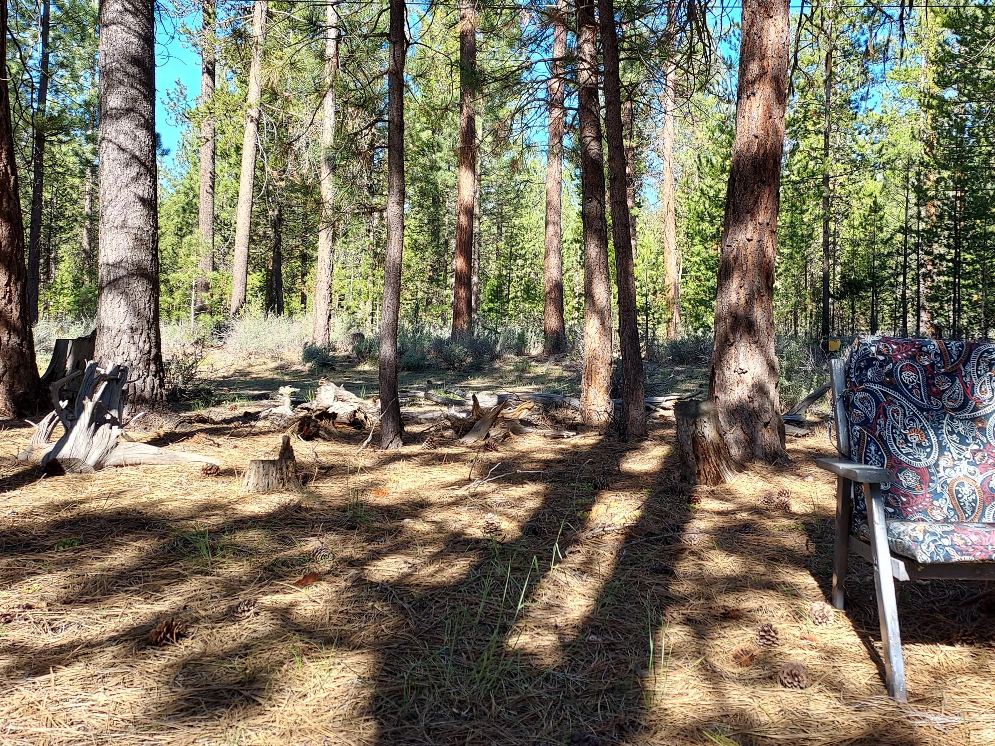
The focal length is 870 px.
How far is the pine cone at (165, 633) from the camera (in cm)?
253.8
